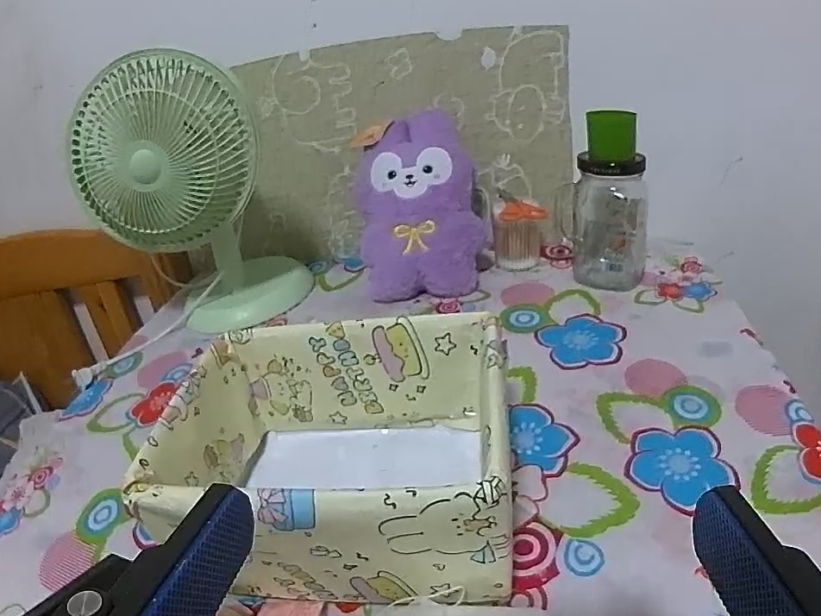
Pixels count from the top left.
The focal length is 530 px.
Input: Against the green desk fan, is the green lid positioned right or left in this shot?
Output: Right.
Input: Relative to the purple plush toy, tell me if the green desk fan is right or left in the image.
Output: Left.
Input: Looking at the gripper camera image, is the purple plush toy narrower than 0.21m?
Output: Yes.
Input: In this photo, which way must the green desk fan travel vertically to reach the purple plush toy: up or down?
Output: Down.
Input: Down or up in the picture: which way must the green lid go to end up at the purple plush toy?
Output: Down.
